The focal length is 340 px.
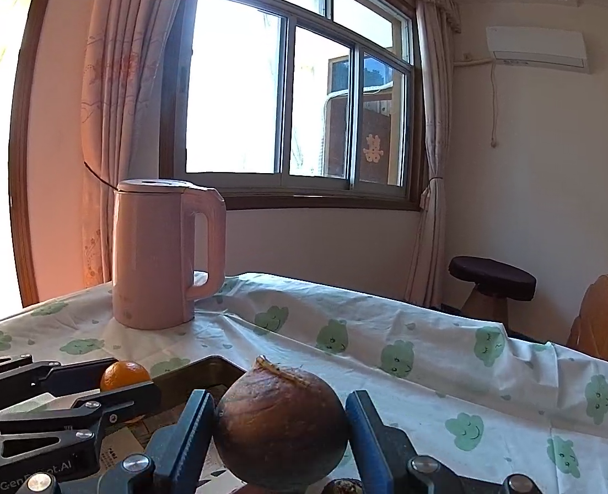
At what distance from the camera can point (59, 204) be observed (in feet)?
2.929

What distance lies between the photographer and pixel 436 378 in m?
0.364

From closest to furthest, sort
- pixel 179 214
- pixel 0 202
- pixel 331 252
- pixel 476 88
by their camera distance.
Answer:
pixel 179 214 < pixel 0 202 < pixel 331 252 < pixel 476 88

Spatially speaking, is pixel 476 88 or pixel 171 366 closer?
pixel 171 366

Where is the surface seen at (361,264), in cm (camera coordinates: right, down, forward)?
(34.1, 9.8, 200.0)

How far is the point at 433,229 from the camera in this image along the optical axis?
7.436 ft

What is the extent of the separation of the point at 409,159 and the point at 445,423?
220.9 centimetres

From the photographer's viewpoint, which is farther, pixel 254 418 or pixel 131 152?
pixel 131 152

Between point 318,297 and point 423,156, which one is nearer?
point 318,297

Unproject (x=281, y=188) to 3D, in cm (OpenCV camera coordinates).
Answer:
(-10.1, -27.9, 160.2)

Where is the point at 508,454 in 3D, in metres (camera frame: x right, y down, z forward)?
(0.209, 0.189, 0.242)

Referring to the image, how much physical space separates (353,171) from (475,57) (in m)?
1.550

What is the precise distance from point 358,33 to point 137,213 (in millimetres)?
1904

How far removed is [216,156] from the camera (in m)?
1.388

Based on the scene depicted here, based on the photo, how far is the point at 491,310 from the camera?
1834mm

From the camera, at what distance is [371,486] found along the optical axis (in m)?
0.072

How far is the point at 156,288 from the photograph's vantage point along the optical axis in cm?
45.6

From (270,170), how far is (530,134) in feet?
6.162

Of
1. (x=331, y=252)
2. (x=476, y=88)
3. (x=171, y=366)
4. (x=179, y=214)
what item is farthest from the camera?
(x=476, y=88)

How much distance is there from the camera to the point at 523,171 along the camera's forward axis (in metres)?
2.021

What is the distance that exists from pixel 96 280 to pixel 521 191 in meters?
2.531

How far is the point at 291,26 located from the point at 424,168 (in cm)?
133.8

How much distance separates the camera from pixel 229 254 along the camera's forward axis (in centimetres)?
138.8
